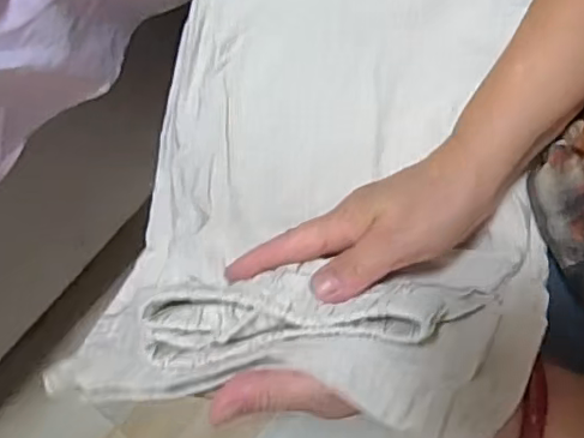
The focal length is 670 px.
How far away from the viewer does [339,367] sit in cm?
32.7

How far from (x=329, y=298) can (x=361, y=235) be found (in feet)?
0.122

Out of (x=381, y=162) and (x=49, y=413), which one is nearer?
(x=381, y=162)

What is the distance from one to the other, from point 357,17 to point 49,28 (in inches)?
8.56

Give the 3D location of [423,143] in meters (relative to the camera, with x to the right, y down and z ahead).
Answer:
(0.086, -0.049, 0.427)

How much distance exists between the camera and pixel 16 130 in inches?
21.35

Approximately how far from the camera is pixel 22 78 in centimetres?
50.2

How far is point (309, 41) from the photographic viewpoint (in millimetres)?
436

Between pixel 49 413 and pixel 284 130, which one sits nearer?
pixel 284 130

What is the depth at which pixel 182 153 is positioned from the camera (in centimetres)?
45.0

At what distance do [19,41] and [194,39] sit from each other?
11.9cm

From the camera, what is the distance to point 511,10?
40.8 centimetres

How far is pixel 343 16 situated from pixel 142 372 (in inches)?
9.69

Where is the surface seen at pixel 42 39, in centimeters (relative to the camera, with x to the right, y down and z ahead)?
(-17.2, -12.7, 49.0)

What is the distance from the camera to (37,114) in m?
0.546

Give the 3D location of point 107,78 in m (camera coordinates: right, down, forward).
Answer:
(-0.144, -0.113, 0.552)

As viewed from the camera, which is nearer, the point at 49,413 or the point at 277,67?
the point at 277,67

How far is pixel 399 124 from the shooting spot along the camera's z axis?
16.86 inches

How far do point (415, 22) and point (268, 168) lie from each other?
0.137 m

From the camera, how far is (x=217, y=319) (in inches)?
14.56
